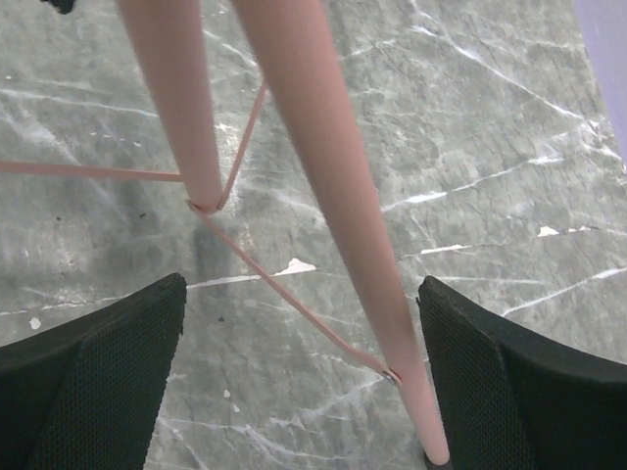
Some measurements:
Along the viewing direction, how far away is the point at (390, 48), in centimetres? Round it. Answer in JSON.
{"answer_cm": 34}

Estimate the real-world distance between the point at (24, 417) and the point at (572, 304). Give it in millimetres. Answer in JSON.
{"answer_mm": 345}

